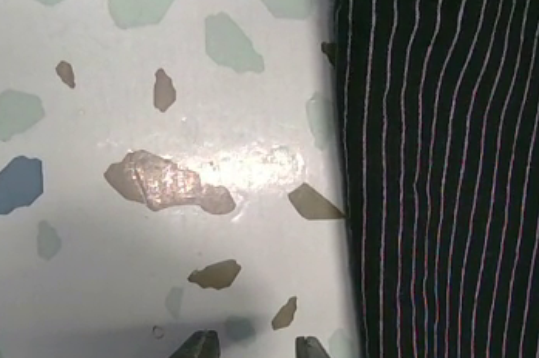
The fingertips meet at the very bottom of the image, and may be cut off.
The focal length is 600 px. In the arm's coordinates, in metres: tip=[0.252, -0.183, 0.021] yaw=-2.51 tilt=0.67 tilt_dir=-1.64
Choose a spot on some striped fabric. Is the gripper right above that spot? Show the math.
Striped fabric: at (481, 27)
Where the gripper would land: (237, 326)
Offset right in the picture ≈ 0.067 m
Offset up in the picture ≈ 0.074 m
Picture right, in the arm's axes = (cos(yaw), sin(yaw)) = (cos(-2.51), sin(-2.51)) = (-0.807, -0.590)
Picture up, in the arm's axes = (-sin(yaw), cos(yaw)) = (0.590, -0.807)
Move = offset right × picture right + offset up × picture up = 0.067 × (-0.807, -0.590) + 0.074 × (0.590, -0.807) = (-0.010, -0.099) m
Target = tip + move = (0.252, -0.183) + (-0.010, -0.099) = (0.242, -0.282) m
Distance to move = √((-0.010)² + (-0.099)²) = 0.100 m
Lined up (within 0.02 m)? 0.100 ≥ 0.02, so no
